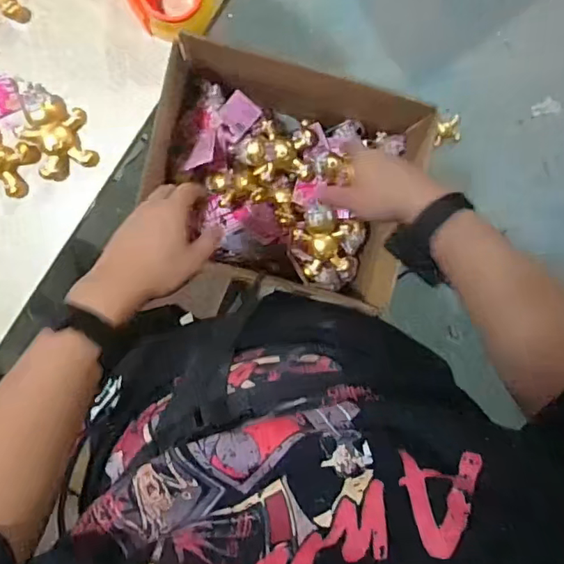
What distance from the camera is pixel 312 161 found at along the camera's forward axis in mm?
767

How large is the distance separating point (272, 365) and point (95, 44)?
0.536m

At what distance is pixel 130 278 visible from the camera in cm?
44.9

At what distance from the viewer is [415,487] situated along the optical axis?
247mm

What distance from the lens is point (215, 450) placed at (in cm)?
30.6

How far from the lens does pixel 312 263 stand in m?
0.811

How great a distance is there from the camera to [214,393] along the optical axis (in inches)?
15.91

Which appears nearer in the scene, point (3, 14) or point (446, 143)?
point (3, 14)

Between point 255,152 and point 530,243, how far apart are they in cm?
113.6

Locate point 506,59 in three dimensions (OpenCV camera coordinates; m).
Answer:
(0.613, -0.607, 1.471)

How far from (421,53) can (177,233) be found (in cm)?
134.1

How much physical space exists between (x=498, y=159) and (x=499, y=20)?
371 millimetres

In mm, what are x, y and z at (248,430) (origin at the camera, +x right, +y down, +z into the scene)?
(-19, 85, 309)

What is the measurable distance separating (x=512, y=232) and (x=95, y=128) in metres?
1.285

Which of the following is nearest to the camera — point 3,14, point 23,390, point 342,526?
point 342,526

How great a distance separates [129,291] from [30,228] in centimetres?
37.1

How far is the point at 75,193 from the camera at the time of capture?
733 millimetres

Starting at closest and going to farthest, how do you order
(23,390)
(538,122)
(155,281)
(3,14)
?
(23,390)
(155,281)
(3,14)
(538,122)

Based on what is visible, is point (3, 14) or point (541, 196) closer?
point (3, 14)

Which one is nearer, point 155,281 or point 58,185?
point 155,281

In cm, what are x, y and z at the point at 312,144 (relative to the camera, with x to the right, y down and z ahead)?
(4.3, -19.5, 76.6)

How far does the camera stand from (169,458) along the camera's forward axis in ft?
1.039

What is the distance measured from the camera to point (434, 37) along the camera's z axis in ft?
5.031
